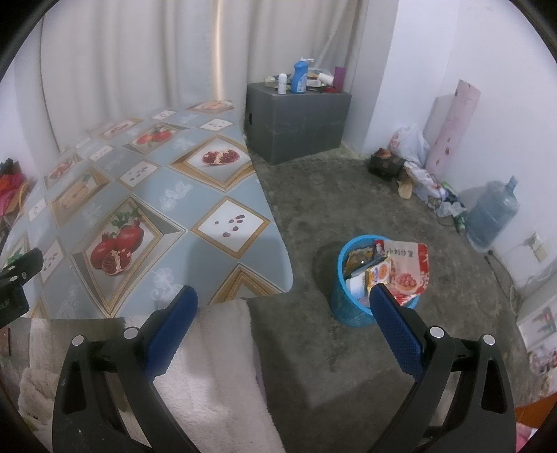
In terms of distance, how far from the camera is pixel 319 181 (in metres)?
0.940

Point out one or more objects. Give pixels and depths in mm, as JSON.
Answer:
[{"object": "full bin", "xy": [352, 307], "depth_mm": 451}]

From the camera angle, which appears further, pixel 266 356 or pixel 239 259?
pixel 266 356

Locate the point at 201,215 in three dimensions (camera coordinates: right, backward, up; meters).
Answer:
(-0.087, -0.211, 0.015)

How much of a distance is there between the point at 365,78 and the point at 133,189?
1187 mm

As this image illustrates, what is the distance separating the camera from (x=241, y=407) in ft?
0.531

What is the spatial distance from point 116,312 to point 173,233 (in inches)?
3.84

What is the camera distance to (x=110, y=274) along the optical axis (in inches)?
5.94

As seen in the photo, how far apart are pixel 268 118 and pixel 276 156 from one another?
0.618ft

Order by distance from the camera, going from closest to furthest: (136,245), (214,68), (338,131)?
(136,245) → (214,68) → (338,131)

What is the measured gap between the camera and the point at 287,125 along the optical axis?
88.8 cm

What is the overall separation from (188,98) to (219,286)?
46.34 inches

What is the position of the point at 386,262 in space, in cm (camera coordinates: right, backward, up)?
(23.5, -45.5, -7.5)

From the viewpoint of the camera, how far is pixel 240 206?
8.87 inches

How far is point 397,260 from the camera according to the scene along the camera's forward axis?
0.436 m

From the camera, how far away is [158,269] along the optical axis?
16.6cm

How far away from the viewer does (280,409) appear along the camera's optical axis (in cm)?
38.6

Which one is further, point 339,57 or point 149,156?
point 339,57
